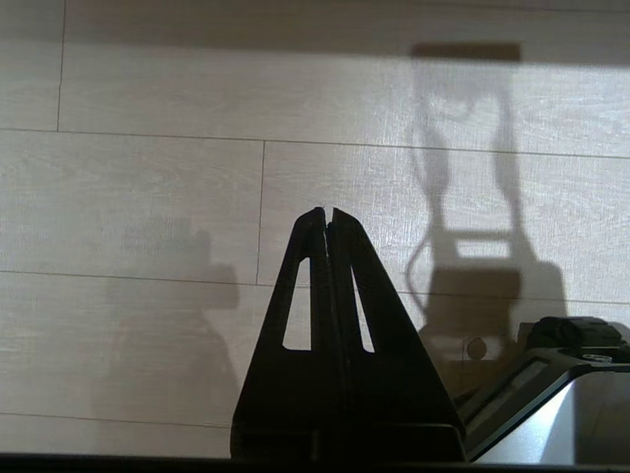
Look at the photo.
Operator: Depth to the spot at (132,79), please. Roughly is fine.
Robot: Close to 23 in.
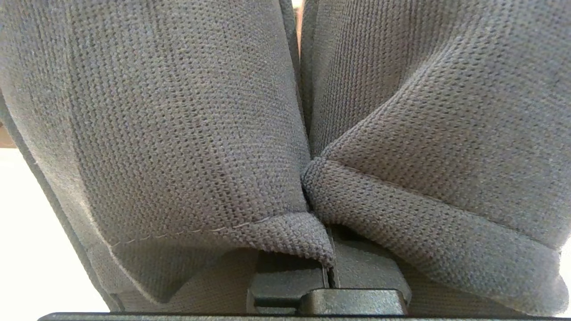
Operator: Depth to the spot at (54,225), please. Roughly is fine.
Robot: Close to 32 in.
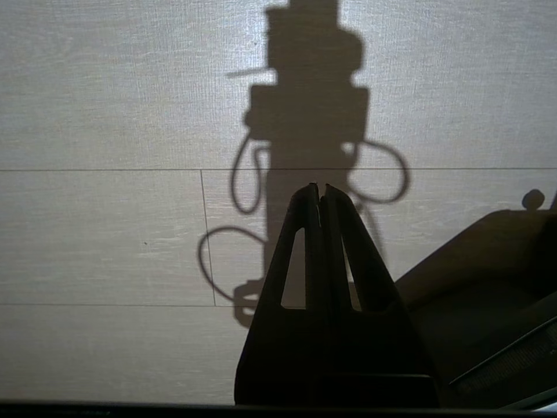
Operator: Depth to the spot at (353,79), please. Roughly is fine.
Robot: Close to 16 in.
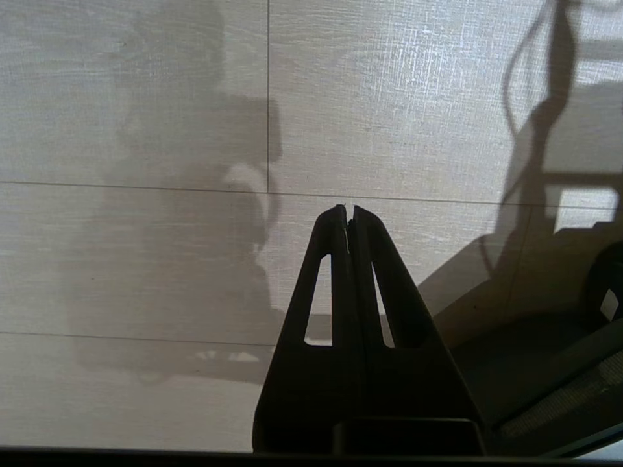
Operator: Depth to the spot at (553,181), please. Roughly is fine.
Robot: Close to 17 in.
